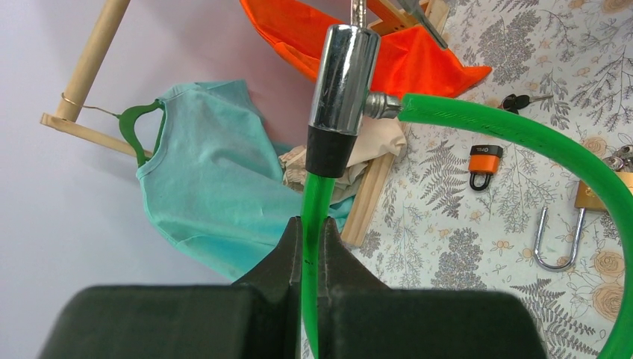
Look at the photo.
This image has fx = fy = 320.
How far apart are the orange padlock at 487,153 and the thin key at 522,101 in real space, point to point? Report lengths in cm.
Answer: 10.0cm
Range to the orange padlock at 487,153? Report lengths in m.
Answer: 0.494m
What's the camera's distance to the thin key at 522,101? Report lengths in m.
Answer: 0.497m
